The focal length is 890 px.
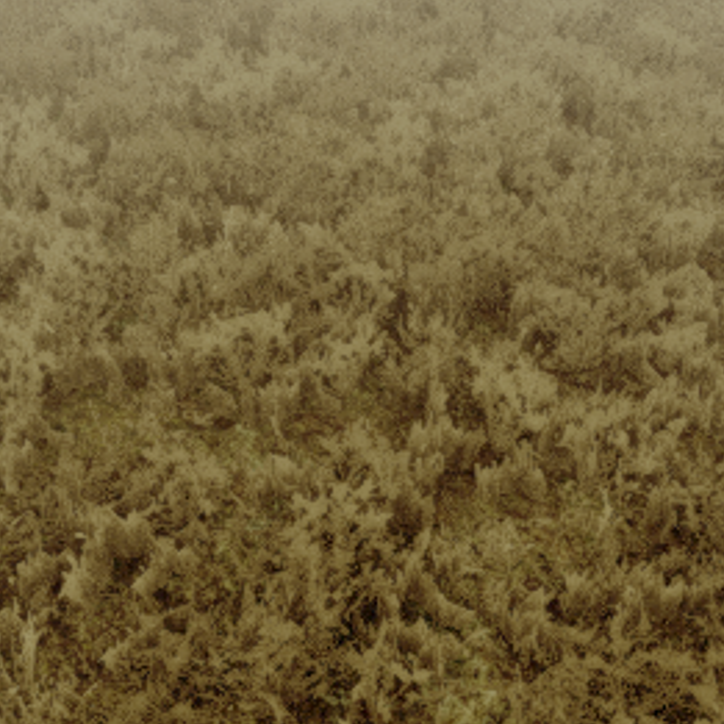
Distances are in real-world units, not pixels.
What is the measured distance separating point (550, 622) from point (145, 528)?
178cm

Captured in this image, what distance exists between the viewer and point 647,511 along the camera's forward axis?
446 cm

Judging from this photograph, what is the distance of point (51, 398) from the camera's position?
16.0 ft

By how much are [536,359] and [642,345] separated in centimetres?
60

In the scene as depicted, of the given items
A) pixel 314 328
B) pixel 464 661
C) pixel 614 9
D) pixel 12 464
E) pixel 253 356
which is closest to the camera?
pixel 464 661

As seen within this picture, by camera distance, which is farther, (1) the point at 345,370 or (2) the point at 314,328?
(2) the point at 314,328

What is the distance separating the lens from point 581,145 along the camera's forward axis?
6666 mm

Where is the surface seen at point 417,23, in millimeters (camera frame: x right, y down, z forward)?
(512, -3116, 7722)

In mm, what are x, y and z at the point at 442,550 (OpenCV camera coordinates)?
(372, 824, 4304)

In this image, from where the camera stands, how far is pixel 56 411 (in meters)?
4.83

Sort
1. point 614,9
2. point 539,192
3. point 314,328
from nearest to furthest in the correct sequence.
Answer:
point 314,328 < point 539,192 < point 614,9

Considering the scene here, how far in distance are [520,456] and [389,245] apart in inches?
62.9

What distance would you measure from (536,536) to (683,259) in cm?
237

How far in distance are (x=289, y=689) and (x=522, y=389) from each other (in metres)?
1.75

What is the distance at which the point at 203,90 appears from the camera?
6460 millimetres

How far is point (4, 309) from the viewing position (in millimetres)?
4851

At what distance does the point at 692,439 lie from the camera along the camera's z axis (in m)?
4.82

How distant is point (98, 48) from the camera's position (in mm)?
7052

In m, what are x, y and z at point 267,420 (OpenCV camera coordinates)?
(-0.49, 0.27, 4.81)

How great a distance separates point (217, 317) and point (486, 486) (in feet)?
5.46

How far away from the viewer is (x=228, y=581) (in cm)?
423

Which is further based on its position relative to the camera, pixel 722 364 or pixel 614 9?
pixel 614 9

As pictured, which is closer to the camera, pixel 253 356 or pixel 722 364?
pixel 253 356
